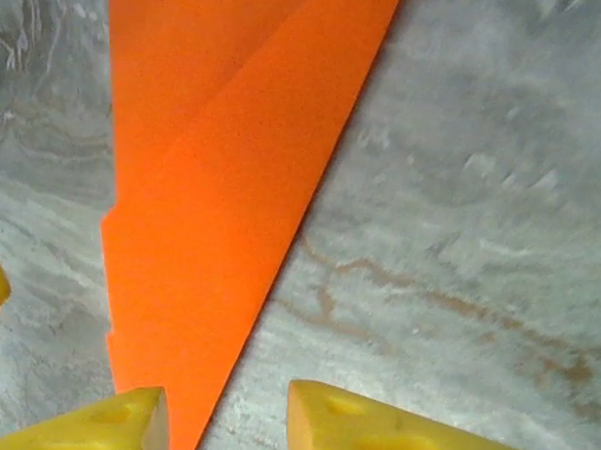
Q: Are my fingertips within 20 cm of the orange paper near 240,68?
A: yes
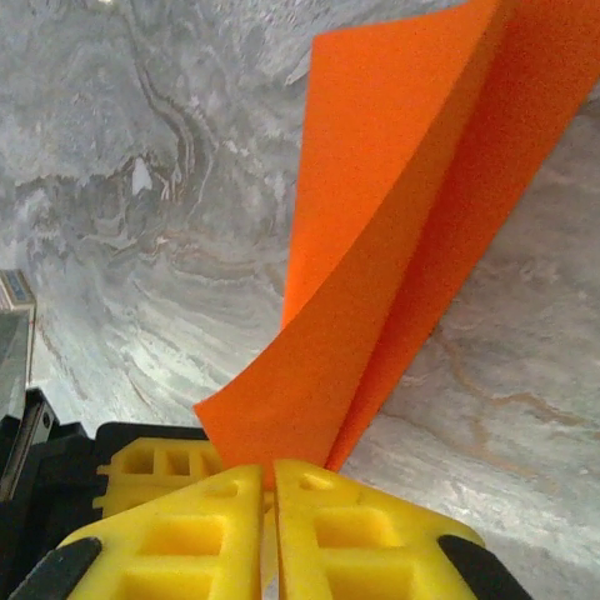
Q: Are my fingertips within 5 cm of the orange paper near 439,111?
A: no
